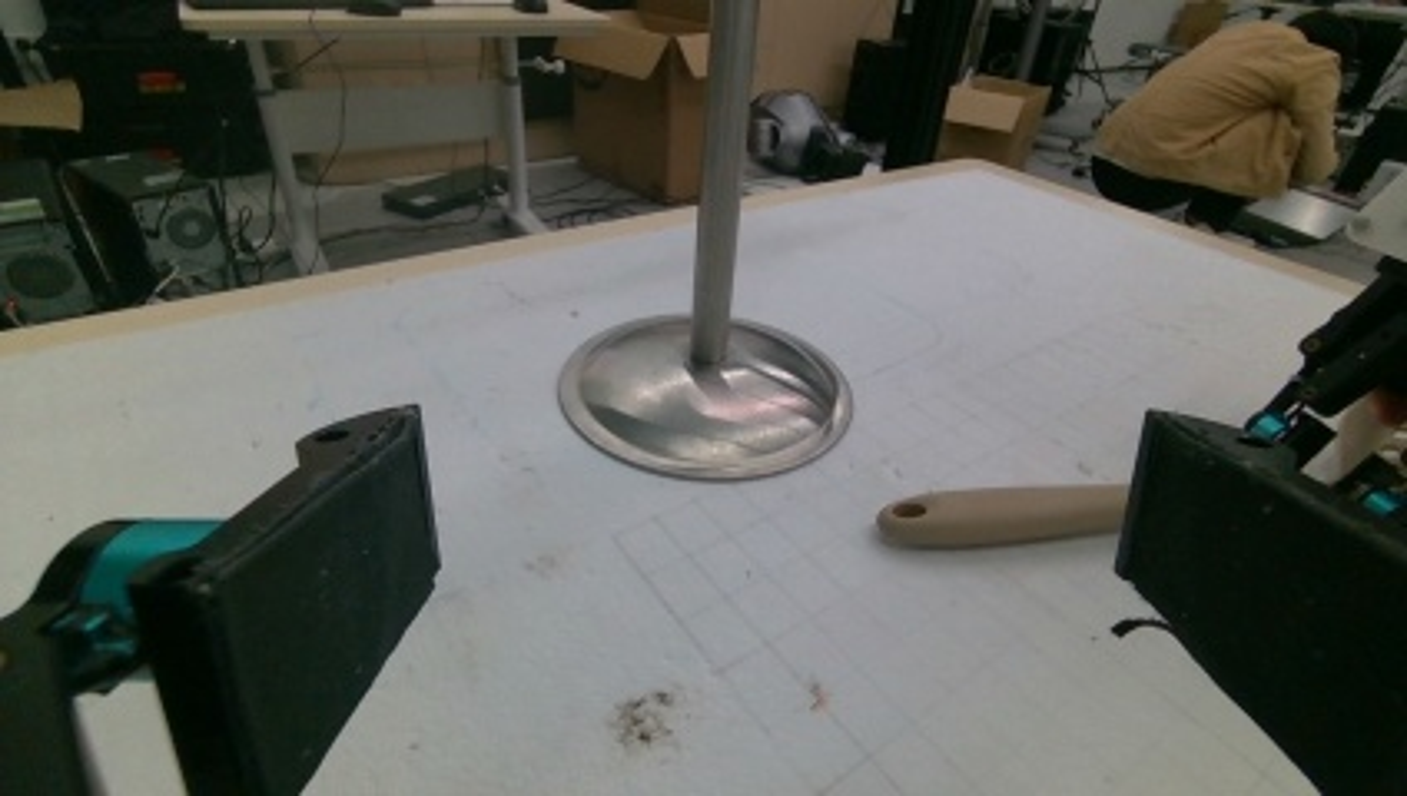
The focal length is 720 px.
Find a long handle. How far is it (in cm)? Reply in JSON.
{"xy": [980, 519], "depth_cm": 28.2}
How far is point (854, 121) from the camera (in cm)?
309.7
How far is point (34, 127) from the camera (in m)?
1.833
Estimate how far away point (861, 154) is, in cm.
243.0
